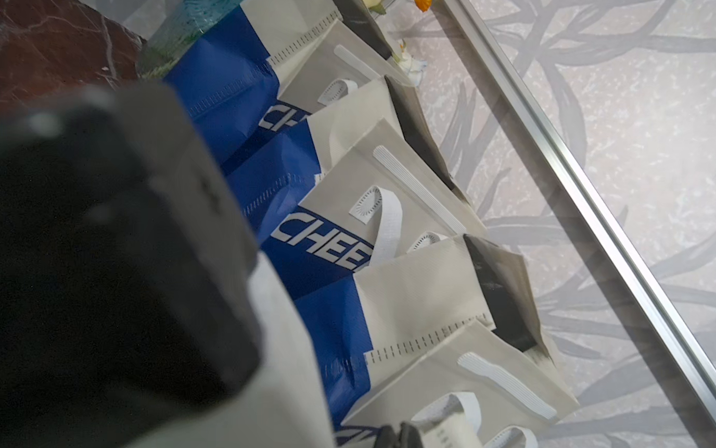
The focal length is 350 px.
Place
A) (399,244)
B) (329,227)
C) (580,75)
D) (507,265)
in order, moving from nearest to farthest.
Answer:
(507,265) → (329,227) → (399,244) → (580,75)

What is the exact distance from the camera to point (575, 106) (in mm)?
480

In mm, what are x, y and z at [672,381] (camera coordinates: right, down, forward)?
(388, 181, 384)

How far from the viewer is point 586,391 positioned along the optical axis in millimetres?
430

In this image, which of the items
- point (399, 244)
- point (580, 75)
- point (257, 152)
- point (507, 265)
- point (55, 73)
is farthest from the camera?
point (580, 75)

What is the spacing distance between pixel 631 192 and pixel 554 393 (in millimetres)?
332

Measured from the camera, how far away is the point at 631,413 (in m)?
0.402

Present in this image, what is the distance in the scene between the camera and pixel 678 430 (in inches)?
14.79

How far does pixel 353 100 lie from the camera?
0.291m

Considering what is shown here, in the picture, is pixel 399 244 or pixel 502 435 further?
pixel 399 244

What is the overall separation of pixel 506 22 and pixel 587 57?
0.136 metres

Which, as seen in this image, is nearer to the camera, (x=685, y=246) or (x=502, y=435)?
(x=502, y=435)

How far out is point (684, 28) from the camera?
1.388 feet

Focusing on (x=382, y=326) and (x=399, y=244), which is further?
(x=399, y=244)

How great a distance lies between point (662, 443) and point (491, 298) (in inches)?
15.73

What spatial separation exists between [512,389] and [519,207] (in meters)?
0.344

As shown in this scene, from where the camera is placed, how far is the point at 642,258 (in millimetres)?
416

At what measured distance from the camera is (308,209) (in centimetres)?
26.5

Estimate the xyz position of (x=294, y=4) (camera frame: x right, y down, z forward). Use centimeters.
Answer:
(-5.4, -18.1, 32.8)

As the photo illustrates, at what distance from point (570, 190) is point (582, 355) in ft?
0.680

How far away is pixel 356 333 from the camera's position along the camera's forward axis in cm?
22.9

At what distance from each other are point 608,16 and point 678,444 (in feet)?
1.746

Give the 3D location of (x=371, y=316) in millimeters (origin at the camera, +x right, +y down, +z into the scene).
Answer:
(10, 58, 232)
